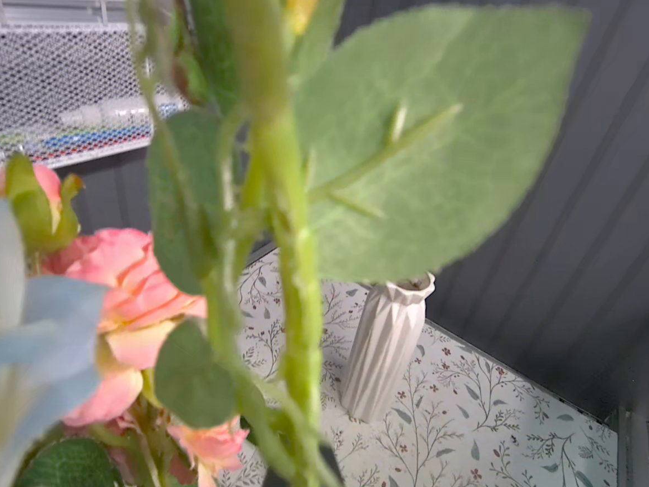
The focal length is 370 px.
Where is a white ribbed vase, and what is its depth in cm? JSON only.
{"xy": [393, 312], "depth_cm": 46.1}
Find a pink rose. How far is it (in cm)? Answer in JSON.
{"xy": [108, 257], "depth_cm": 12.5}
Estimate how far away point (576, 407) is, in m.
0.652
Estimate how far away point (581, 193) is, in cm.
57.1
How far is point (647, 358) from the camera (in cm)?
59.9
